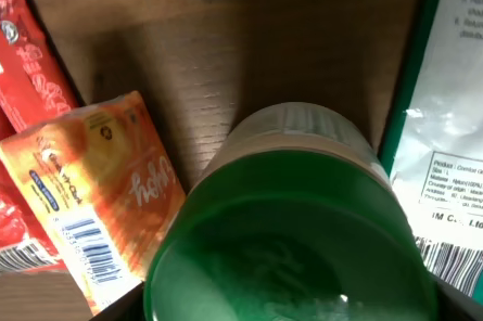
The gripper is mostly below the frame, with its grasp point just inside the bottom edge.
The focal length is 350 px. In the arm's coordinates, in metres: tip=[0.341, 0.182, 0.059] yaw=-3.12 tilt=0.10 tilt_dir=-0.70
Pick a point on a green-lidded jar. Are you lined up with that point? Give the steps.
Green-lidded jar: at (292, 290)
Where the gripper would land: (277, 308)
Gap right in the image: about 0.004 m
Gap up in the image: about 0.018 m
Image right, in the arm's axes = (cos(yaw), sin(yaw)) = (cos(-3.12), sin(-3.12)) = (-1.000, -0.022)
Image up, in the arm's axes = (-sin(yaw), cos(yaw)) = (0.022, -1.000)
Move = gap right * image right + gap up * image up = 0.004 * (-1.000, -0.022) + 0.018 * (0.022, -1.000) = (-0.004, -0.018) m
New position = tip + move = (0.341, 0.182) + (-0.004, -0.018) = (0.337, 0.164) m
Distance to move = sqrt((-0.004)^2 + (-0.018)^2) = 0.018 m
Lined up (within 0.02 m)? 0.018 < 0.02, so yes
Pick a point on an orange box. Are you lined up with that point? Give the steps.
Orange box: at (87, 163)
Where the gripper would land: (277, 308)
Gap right in the image: about -0.060 m
Gap up in the image: about 0.032 m
Image right, in the arm's axes = (cos(yaw), sin(yaw)) = (cos(-3.12), sin(-3.12)) = (-1.000, -0.022)
Image up, in the arm's axes = (-sin(yaw), cos(yaw)) = (0.022, -1.000)
Move = gap right * image right + gap up * image up = -0.060 * (-1.000, -0.022) + 0.032 * (0.022, -1.000) = (0.061, -0.031) m
New position = tip + move = (0.341, 0.182) + (0.061, -0.031) = (0.402, 0.151) m
Distance to move = sqrt(0.061^2 + (-0.031)^2) = 0.068 m
Lined up (within 0.02 m)? 0.068 >= 0.02, so no
